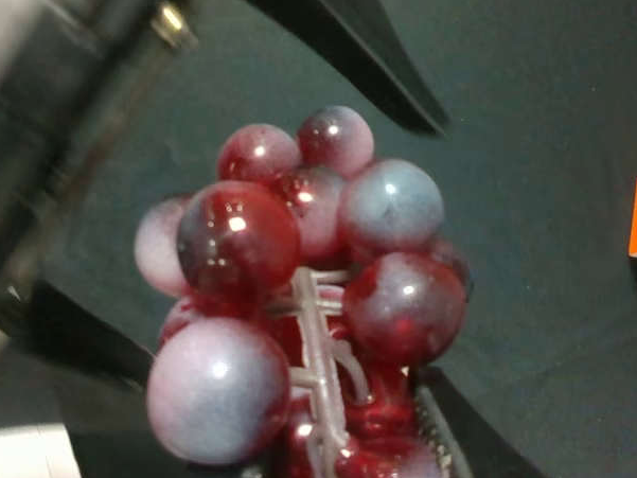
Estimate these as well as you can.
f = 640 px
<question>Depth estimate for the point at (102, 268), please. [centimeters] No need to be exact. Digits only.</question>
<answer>44</answer>
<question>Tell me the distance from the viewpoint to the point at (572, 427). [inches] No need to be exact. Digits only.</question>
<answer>17</answer>
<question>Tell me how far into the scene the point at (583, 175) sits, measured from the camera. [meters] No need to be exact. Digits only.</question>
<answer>0.45</answer>
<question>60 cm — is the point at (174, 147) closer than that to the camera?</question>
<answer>yes</answer>
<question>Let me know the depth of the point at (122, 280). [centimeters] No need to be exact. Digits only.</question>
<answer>44</answer>
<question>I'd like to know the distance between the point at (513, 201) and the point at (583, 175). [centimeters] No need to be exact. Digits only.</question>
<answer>5</answer>
